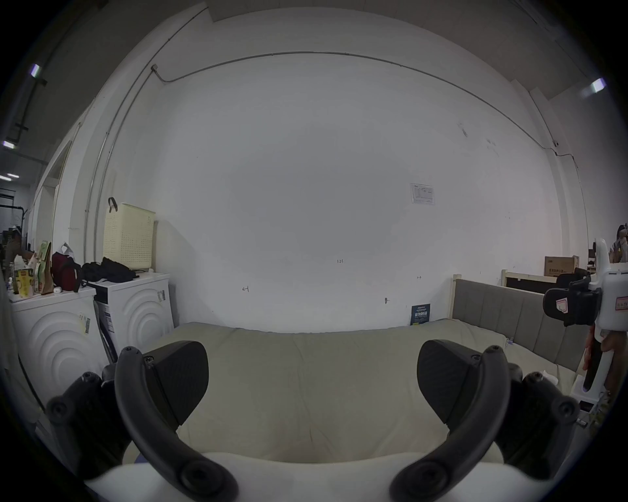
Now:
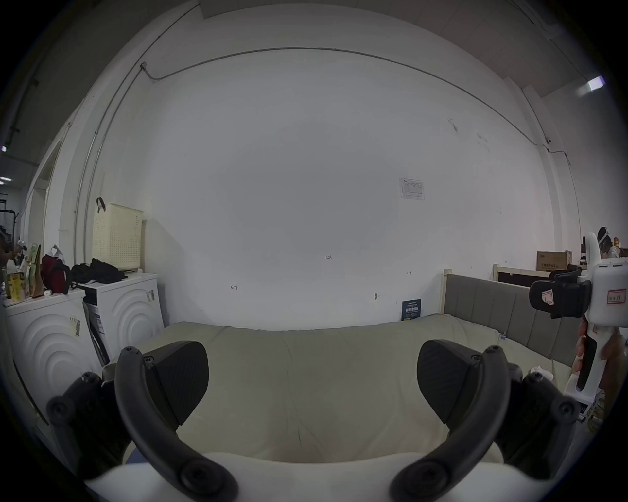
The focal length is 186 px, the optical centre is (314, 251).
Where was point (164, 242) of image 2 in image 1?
[175, 243]
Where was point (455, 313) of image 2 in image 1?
[464, 318]
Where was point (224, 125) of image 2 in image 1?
[237, 128]
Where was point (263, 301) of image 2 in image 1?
[274, 303]
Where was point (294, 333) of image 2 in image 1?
[305, 336]
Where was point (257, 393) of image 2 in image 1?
[269, 393]
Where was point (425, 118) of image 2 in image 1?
[435, 123]
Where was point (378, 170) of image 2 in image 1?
[389, 175]
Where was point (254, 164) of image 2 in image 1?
[267, 168]
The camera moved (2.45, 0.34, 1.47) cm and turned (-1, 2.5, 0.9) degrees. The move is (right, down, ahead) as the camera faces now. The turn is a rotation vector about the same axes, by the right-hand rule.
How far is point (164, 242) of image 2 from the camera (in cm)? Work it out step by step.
Match in image 1: (175, 243)
Lens distortion: too large to triangulate
Estimated depth ≈ 112.9 cm
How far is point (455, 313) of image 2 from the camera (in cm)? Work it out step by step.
Match in image 1: (464, 318)
Lens distortion: too large to triangulate
Estimated depth ≈ 101.7 cm
